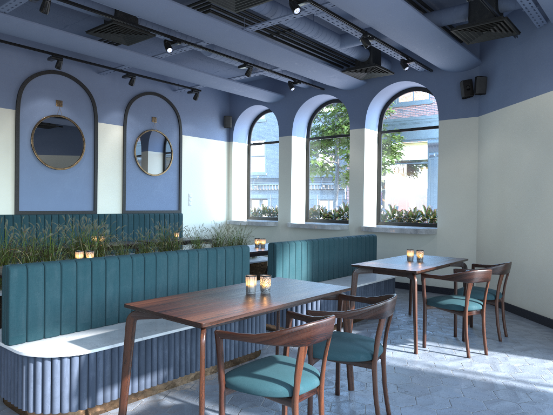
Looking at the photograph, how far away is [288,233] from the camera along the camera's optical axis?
30.6 ft

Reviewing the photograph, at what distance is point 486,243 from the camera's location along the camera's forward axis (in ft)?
22.3

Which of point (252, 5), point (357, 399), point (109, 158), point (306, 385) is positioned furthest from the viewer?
point (109, 158)

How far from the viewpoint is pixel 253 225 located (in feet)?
31.2

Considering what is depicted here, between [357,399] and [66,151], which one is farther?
[66,151]

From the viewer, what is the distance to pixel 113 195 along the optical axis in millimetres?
8253

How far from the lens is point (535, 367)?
4067mm

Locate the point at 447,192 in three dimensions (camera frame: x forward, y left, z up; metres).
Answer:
(7.35, -2.63, 0.23)

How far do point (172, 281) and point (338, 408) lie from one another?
5.39ft

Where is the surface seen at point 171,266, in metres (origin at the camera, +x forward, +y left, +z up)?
(3.93, 0.86, -0.48)

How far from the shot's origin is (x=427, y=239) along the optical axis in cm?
754

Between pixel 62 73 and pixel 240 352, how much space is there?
5.71 metres

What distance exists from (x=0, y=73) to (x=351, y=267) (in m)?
5.64

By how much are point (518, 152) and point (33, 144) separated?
6809 millimetres

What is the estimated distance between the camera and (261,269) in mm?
7492

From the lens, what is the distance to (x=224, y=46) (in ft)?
20.4

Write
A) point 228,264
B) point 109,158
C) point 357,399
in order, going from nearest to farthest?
point 357,399 < point 228,264 < point 109,158

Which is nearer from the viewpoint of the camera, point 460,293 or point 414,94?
point 460,293

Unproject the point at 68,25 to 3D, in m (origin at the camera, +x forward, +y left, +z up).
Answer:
(6.94, 3.02, 2.63)

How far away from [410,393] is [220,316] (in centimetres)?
174

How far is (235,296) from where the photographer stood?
309cm

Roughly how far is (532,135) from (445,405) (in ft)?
12.7

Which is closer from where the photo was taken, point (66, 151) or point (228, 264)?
point (228, 264)
